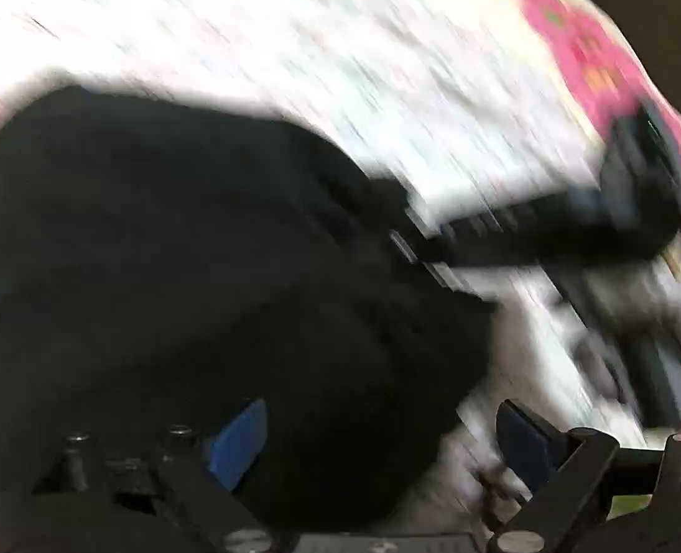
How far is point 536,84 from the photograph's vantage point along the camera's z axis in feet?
2.322

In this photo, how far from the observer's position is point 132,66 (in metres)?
0.299

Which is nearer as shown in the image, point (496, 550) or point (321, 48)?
point (496, 550)

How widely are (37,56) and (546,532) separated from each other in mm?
388

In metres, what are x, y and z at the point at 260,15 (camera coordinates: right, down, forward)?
(-0.088, -0.269, 0.418)

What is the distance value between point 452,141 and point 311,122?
167 mm

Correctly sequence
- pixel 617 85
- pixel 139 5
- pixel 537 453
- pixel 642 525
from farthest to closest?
pixel 617 85 → pixel 139 5 → pixel 537 453 → pixel 642 525

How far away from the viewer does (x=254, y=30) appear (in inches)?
15.71

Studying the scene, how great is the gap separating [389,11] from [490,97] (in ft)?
0.593

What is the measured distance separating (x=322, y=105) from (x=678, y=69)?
1.270m

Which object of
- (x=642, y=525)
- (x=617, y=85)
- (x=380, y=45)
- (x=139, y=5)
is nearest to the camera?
(x=642, y=525)

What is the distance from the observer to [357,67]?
0.453 meters

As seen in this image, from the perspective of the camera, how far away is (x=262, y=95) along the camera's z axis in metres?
0.353

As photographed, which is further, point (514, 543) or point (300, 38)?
point (300, 38)

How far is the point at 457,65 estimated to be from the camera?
56.6 cm

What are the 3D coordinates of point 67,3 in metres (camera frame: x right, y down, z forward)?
(-0.245, -0.240, 0.300)

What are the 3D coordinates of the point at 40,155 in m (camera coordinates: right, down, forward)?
(-0.169, -0.068, 0.213)

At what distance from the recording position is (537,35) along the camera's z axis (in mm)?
908

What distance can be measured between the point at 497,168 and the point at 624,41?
3.182 feet

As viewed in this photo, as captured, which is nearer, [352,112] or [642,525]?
[642,525]

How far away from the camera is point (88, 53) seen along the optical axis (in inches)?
11.21

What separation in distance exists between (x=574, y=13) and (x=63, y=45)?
1241 mm

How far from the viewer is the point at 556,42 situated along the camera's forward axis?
0.916 metres
